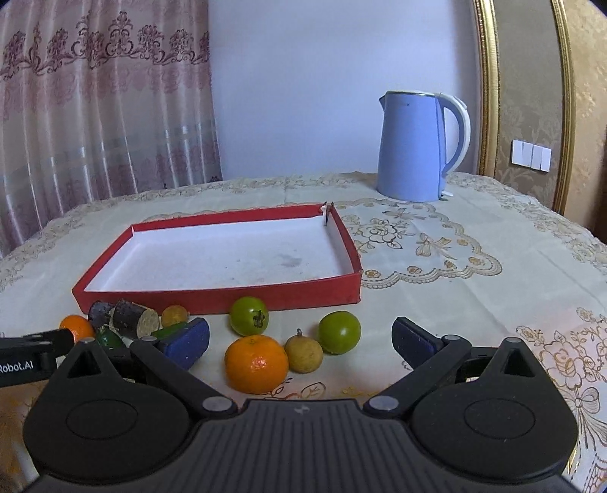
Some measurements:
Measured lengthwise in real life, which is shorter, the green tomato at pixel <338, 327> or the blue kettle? green tomato
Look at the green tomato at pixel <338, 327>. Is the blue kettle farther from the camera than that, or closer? farther
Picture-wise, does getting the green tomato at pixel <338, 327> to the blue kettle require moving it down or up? up
